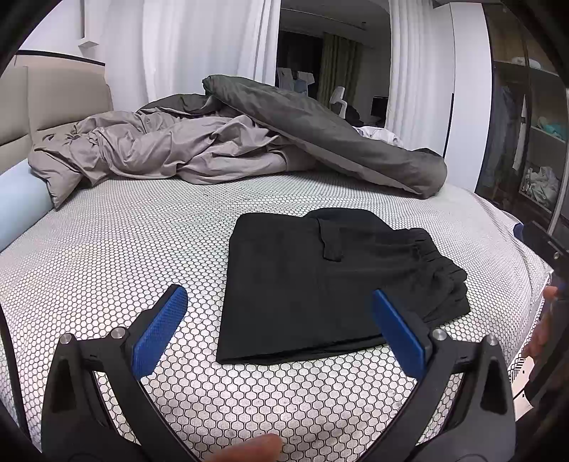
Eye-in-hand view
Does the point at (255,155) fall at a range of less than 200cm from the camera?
yep

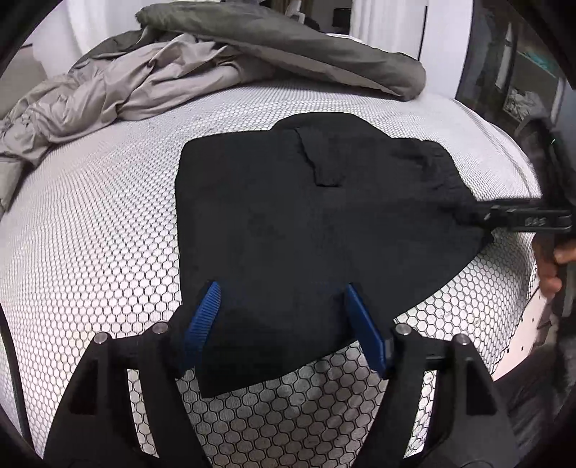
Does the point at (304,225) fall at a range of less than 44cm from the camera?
yep

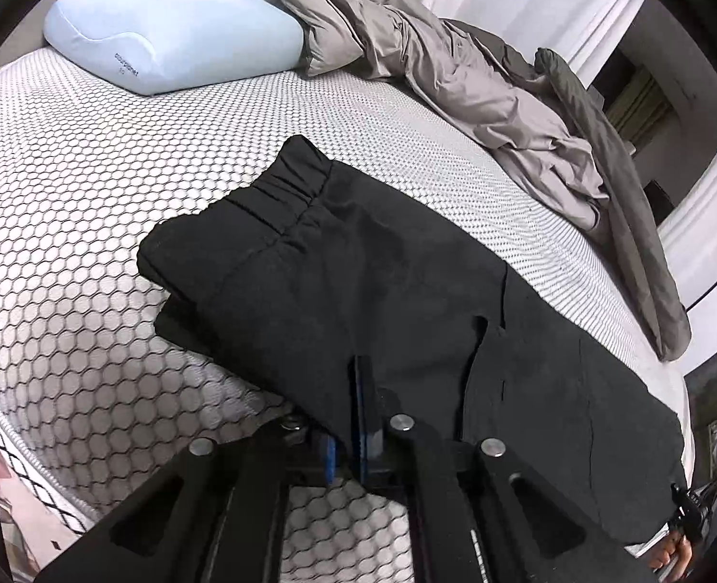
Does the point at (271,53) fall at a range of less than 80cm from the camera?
yep

